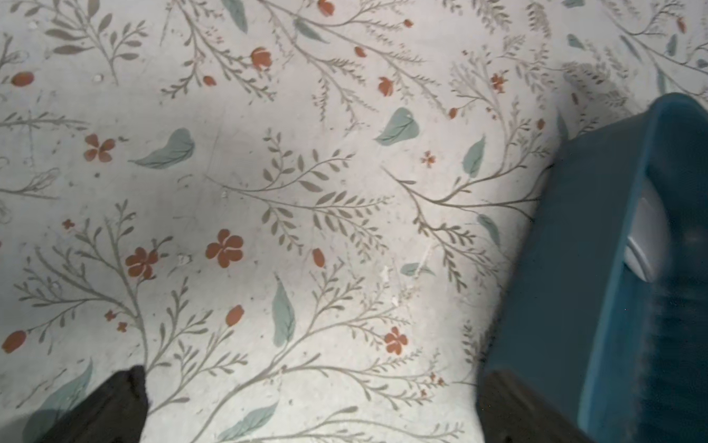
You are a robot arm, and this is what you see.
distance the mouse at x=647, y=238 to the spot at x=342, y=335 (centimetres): 23.4
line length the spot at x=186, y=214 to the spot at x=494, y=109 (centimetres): 21.2
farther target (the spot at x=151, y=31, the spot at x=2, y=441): spot at x=151, y=31
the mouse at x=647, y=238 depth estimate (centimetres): 28.2
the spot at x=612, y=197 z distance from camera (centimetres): 21.3
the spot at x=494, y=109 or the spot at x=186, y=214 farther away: spot at x=494, y=109
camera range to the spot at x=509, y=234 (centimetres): 25.2
